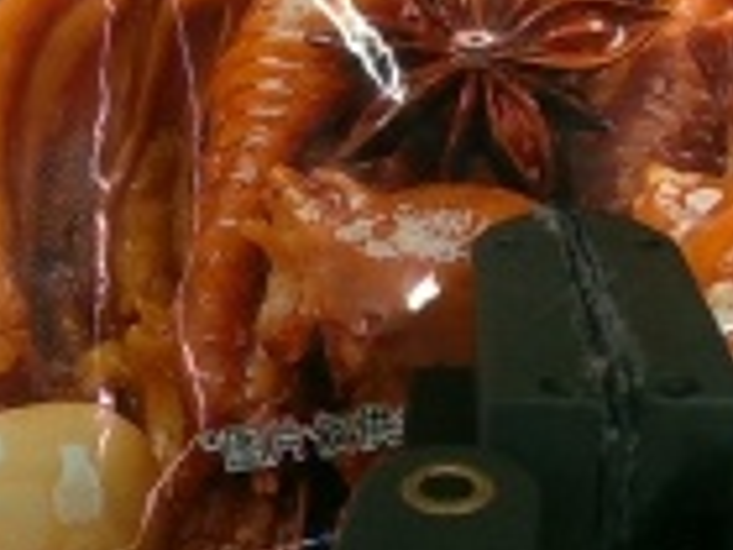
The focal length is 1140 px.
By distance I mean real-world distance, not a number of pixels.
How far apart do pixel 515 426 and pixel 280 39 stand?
0.190 feet

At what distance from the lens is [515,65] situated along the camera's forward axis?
11.6 centimetres

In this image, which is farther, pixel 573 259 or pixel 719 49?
pixel 719 49

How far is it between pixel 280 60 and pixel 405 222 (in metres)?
0.02

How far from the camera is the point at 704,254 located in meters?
0.11

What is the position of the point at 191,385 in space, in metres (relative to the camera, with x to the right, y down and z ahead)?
(-0.016, 0.010, 0.111)

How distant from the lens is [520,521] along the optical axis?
67 millimetres

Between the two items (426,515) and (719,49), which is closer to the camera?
(426,515)

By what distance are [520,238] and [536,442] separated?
0.02m

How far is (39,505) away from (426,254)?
1.77 inches

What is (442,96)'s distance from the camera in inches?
4.54

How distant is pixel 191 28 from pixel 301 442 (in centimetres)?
4.5

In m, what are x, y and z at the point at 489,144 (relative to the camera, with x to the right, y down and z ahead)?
(0.013, -0.013, 0.115)

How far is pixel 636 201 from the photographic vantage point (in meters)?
0.12

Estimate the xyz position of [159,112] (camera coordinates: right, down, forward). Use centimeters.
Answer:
(-2.1, -1.7, 12.0)

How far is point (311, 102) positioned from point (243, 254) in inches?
0.67

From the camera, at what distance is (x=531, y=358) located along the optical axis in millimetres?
78

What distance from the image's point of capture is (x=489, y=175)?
0.377 feet

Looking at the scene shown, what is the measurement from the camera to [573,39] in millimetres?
116

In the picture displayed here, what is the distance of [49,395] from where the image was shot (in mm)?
115

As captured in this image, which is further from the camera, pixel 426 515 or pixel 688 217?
pixel 688 217
